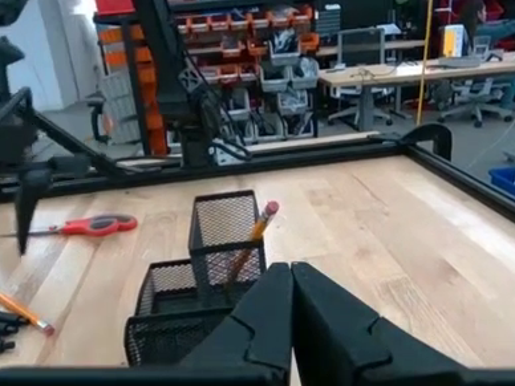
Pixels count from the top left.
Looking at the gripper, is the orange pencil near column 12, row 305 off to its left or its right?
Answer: The orange pencil near column 12, row 305? left.
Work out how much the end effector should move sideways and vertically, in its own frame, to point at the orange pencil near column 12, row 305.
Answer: Move 244 mm to the left and 187 mm down.
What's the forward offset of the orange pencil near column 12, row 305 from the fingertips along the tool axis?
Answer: About 266 mm along the axis.
